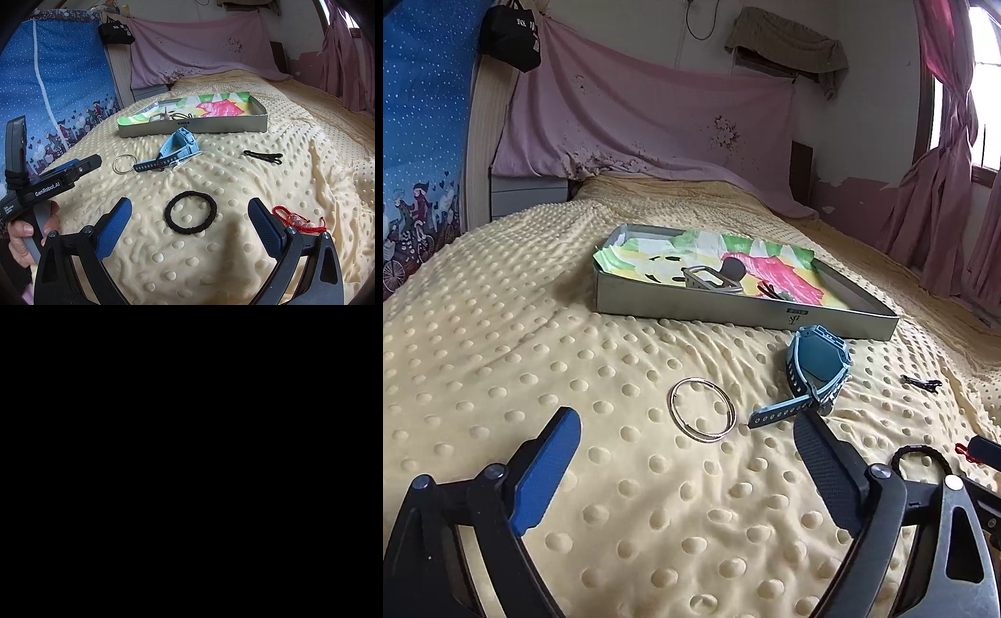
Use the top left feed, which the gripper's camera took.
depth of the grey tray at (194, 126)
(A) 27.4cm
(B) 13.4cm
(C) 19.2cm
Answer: (A) 27.4cm
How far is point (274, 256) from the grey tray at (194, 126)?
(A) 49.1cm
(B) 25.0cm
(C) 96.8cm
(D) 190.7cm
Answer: (B) 25.0cm
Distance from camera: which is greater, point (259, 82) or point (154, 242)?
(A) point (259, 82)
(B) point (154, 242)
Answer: (A) point (259, 82)
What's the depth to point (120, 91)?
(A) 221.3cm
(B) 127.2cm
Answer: (B) 127.2cm
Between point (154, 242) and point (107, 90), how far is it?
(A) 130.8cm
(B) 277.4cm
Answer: (A) 130.8cm
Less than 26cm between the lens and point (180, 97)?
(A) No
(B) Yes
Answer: (A) No
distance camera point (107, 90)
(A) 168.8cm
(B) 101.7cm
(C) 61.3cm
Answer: (B) 101.7cm
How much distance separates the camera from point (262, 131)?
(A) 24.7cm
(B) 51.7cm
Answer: (A) 24.7cm
